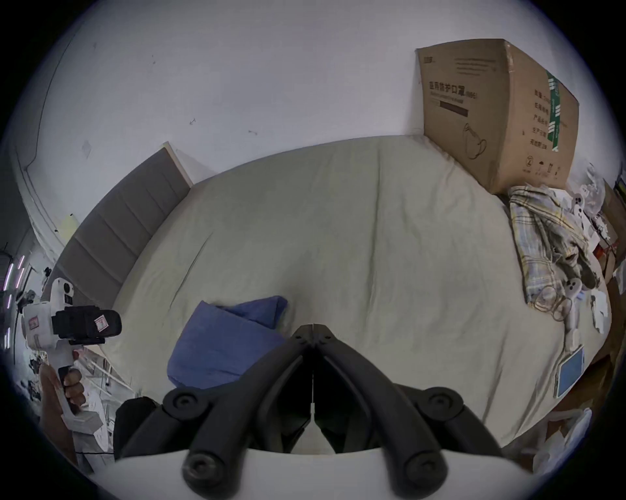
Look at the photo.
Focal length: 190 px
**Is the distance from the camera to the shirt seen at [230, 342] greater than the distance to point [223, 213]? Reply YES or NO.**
NO

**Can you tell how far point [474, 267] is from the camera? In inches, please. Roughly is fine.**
The camera is 11 inches from point [474, 267].

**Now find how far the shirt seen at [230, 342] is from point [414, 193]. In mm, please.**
Best guess: 553 millimeters.

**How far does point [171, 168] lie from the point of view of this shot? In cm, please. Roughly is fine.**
Roughly 88 centimeters.

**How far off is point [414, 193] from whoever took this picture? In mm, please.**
The depth is 445 millimeters.

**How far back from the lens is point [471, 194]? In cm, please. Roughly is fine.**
It's roughly 39 centimeters from the lens.

